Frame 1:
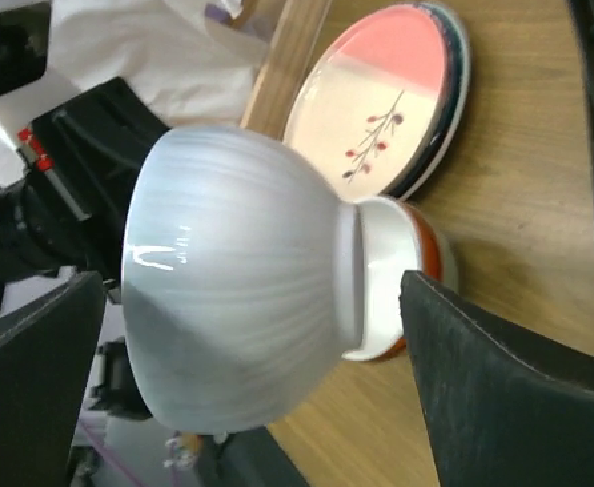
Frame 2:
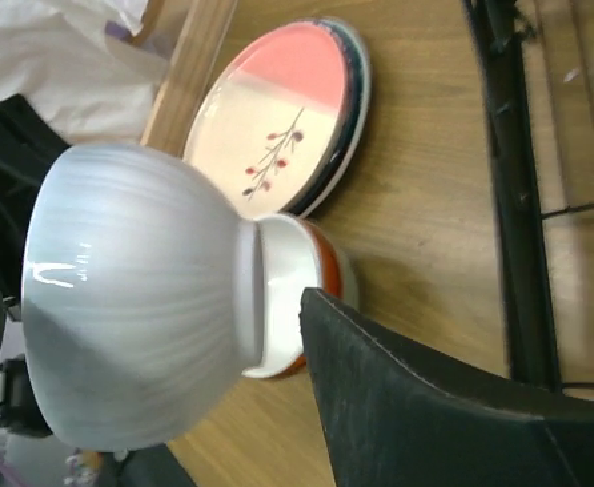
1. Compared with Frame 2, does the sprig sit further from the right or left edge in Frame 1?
left
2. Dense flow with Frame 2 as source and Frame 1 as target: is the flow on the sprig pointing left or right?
right
